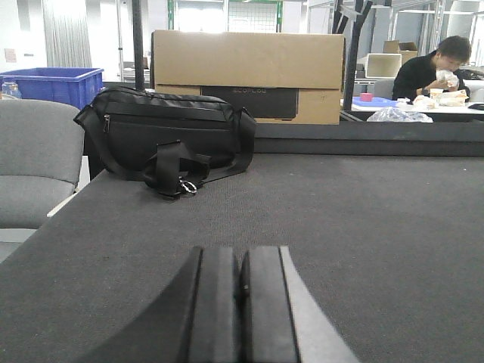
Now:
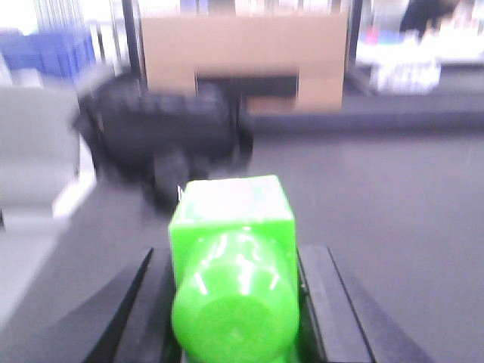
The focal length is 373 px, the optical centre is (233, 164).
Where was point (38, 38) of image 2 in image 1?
[49, 70]
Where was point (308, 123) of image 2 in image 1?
[306, 136]
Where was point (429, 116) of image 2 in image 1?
[423, 134]
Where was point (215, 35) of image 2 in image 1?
[221, 49]
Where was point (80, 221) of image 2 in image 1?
[78, 200]
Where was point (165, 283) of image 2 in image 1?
on the gripper
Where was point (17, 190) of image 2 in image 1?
[12, 203]
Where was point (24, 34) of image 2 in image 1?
[38, 68]
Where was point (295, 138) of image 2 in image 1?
[294, 151]
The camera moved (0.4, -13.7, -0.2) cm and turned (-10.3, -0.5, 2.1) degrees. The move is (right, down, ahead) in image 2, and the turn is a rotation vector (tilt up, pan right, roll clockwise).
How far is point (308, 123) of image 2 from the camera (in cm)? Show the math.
Match in image 1: (306, 136)
Lens distortion: small
Corrected for the turn = (306, 136) rotated by (10.3, 0.5, -2.1) degrees = (309, 64)
Disparity in y = 64 - 123 = -59 px
Pixels from centre = 64 - 164 = -100 px
Depth = (focal length × move down - pixels from centre × move ahead) / disparity = (373 × (-13.7) - (-100) × (-0.2)) / (-59) = (-5110.1 - 20) / (-59) = -5130.1 / (-59) = 87.0 cm
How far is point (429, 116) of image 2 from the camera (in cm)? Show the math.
Match in image 1: (423, 134)
Lens distortion: small
Corrected for the turn = (423, 134) rotated by (10.3, 0.5, -2.1) degrees = (431, 57)
Disparity in y = 57 - 116 = -59 px
Pixels from centre = 57 - 164 = -107 px
Depth = (focal length × move down - pixels from centre × move ahead) / disparity = (373 × (-13.7) - (-107) × (-0.2)) / (-59) = (-5110.1 - 21.4) / (-59) = -5131.5 / (-59) = 87.0 cm
